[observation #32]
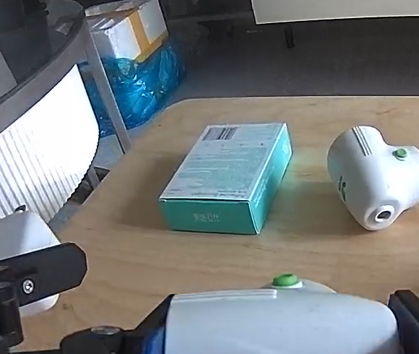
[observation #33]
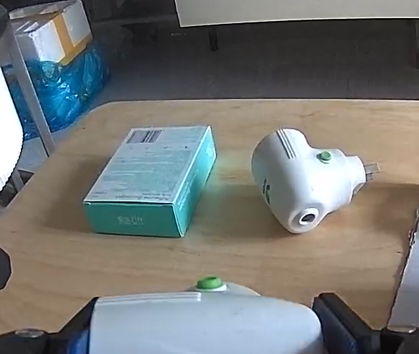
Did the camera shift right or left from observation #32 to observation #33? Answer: right
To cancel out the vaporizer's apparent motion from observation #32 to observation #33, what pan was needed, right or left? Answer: left
